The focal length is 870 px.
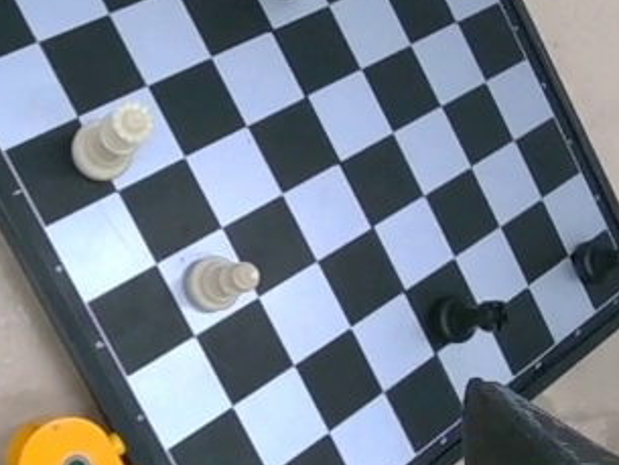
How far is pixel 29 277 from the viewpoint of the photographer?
0.35 m

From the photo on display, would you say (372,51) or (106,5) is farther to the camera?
(372,51)

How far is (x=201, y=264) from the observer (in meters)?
0.38

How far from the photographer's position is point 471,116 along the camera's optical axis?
471mm

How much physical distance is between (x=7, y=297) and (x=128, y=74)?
11.0 centimetres

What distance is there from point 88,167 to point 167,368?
0.300 feet

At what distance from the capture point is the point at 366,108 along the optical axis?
0.44 metres

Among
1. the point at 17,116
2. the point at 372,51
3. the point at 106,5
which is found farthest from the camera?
the point at 372,51

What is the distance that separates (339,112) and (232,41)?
6.3cm

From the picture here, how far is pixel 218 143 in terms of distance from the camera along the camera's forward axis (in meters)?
0.40

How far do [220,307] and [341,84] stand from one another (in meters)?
0.13

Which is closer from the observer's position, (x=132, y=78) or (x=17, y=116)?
(x=17, y=116)

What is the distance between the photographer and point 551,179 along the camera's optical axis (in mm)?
492

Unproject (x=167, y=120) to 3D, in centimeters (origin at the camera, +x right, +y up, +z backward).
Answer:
(-6.4, 5.0, -38.7)

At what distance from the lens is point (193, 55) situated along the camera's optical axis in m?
0.40

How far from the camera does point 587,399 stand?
0.51m

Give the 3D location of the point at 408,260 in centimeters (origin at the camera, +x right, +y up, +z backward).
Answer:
(4.9, -1.4, -43.8)

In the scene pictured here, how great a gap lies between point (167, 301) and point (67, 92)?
99 mm

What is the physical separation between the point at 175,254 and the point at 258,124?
7.5 centimetres

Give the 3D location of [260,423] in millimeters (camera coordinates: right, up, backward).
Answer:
(-22, -85, -387)

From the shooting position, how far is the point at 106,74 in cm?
37.7

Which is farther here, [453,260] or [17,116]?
[453,260]

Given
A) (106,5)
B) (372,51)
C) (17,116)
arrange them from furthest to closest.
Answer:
(372,51) → (106,5) → (17,116)
